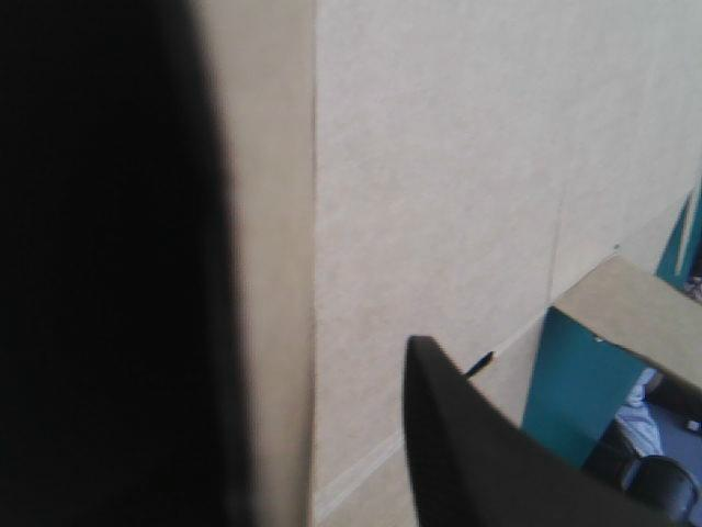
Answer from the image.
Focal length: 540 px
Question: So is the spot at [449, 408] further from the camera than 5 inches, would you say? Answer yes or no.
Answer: No

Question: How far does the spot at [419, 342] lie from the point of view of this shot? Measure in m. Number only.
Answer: 0.11

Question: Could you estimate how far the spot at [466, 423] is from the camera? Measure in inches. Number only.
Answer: 3

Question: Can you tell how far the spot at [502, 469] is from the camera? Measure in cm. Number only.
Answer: 7

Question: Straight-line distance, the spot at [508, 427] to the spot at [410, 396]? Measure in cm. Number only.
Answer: 3

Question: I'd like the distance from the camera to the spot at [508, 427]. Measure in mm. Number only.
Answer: 81

